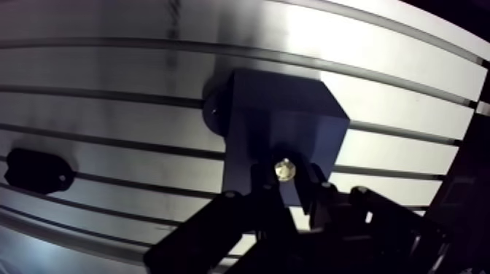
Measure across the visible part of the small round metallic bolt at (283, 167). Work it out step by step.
Real size ≈ 1.3 cm
Edges: (280, 161), (289, 179)
Size in pixels = sqrt((289 - 280)^2 + (179 - 161)^2) = 20 px
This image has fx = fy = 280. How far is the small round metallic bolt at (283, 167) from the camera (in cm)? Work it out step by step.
Depth = focal length * real size / size in pixels = 280 * 1.3 / 20 = 18.2 cm
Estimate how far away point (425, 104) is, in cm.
23.4
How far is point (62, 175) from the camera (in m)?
0.27
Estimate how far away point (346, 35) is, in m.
0.21
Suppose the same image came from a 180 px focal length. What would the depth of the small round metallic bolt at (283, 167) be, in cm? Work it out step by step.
Depth = focal length * real size / size in pixels = 180 * 1.3 / 20 = 11.7 cm
